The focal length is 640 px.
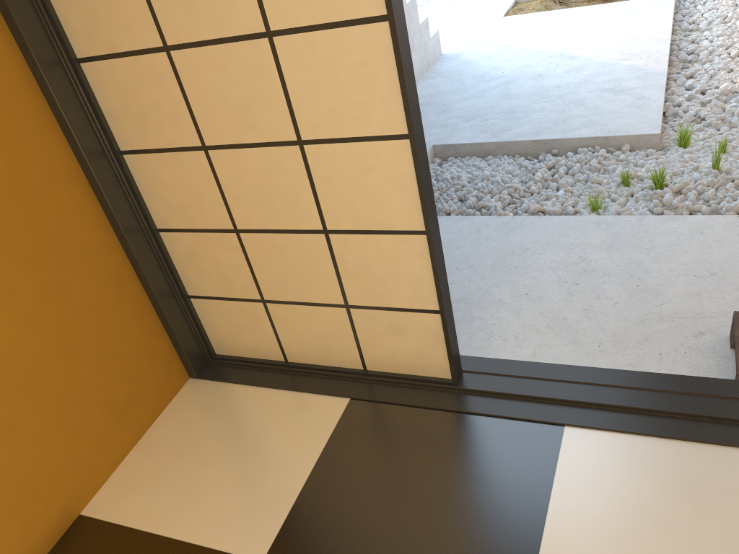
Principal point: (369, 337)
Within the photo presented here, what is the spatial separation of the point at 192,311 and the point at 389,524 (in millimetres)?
1036

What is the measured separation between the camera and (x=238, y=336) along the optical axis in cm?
222

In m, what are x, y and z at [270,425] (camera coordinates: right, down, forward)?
(-0.31, 0.28, 2.02)

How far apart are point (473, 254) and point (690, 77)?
7.44 ft

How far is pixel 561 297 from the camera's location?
2.42m

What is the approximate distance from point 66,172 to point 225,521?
3.48 ft

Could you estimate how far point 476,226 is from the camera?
117 inches

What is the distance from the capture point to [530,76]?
4.21 m

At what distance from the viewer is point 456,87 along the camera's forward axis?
4.34m

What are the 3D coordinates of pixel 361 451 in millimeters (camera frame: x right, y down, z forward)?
(-24, 331, 1851)

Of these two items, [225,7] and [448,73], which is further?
[448,73]

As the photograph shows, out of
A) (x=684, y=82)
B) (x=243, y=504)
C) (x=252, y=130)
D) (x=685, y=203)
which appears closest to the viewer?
(x=252, y=130)

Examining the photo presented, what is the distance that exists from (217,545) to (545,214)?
210 centimetres

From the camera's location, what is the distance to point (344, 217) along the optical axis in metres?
1.71

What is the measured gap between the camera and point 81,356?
1.86 metres

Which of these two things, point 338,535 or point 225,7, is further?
point 338,535

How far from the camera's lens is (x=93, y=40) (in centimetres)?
164

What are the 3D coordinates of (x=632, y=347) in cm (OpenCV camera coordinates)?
(88, 3, 214)

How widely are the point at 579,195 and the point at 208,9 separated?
209 cm

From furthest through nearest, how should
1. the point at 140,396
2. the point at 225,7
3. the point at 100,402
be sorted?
1. the point at 140,396
2. the point at 100,402
3. the point at 225,7

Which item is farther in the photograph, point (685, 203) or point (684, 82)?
point (684, 82)

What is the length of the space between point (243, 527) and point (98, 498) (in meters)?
0.52

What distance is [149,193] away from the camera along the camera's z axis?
6.31 ft
